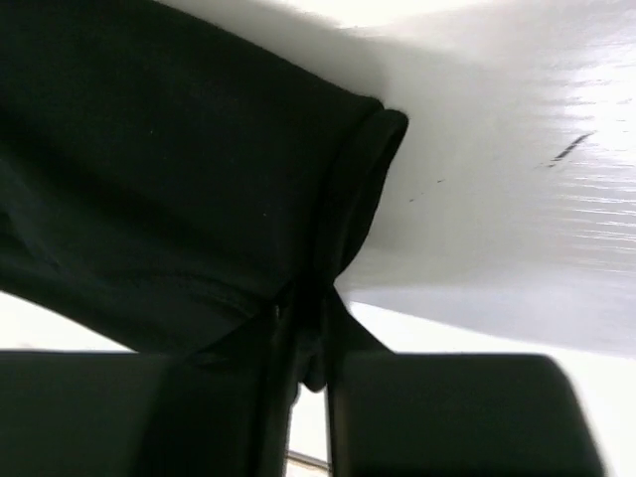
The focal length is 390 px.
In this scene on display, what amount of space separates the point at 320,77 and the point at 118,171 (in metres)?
0.080

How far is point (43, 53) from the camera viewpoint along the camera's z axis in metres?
0.107

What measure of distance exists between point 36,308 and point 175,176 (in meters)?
0.277

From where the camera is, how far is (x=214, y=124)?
0.102m

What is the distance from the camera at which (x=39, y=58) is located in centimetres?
10.9

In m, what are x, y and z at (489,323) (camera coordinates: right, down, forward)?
(0.055, 0.030, 0.132)

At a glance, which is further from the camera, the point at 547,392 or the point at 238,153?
the point at 238,153

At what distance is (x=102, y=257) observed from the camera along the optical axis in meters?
0.157

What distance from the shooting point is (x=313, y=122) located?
0.303 feet

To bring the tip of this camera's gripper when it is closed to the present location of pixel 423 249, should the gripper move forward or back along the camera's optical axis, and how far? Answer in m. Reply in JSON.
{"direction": "back", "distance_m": 0.031}

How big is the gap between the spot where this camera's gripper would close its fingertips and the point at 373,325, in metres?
0.031

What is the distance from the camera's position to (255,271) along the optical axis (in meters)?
0.137

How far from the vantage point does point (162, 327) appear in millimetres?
191

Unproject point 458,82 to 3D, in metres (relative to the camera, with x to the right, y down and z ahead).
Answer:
(0.027, -0.031, 0.080)

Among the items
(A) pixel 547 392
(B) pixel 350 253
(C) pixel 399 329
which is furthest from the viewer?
(C) pixel 399 329

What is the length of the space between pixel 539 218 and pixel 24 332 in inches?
18.58

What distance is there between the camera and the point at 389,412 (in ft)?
0.101

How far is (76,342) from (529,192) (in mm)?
383

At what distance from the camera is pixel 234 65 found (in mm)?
91

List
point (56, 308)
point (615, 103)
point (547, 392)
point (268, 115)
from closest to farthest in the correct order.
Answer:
point (547, 392) < point (615, 103) < point (268, 115) < point (56, 308)

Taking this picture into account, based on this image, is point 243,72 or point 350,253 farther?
point 350,253

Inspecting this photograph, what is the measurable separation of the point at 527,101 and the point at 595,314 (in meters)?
0.072

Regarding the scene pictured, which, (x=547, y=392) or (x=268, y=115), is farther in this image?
(x=268, y=115)

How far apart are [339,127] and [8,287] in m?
0.227

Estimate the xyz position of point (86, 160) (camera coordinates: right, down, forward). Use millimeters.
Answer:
(-81, -25, 130)

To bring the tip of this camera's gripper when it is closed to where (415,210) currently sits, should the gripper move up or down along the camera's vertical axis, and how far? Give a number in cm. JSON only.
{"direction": "up", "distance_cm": 2.6}

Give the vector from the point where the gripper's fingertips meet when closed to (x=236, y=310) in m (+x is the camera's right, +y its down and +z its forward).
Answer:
(-0.031, 0.011, 0.008)
